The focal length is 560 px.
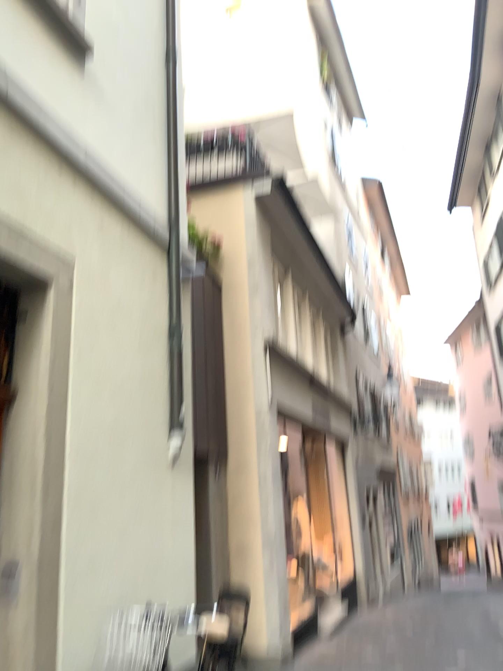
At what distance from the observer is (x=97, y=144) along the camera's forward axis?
152 inches

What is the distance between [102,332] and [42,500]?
1.13 meters

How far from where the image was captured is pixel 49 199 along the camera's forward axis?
3207 millimetres

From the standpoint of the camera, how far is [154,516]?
392 centimetres

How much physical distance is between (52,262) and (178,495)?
2122mm

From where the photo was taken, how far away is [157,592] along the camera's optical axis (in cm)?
380

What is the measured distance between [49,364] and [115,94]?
2.30 m

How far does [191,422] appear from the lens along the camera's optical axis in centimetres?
467

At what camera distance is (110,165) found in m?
4.02

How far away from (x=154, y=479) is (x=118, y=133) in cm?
257

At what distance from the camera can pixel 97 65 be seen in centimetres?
403

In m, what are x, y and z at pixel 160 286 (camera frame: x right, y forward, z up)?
(-0.77, 4.64, 0.40)

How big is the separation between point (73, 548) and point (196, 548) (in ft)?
5.31

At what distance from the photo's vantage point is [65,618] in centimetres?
282

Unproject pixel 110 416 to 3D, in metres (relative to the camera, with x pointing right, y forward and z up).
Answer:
(-0.90, 3.53, -0.52)

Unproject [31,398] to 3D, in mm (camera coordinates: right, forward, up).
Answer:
(-1187, 3012, -348)

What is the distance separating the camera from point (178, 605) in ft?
13.3
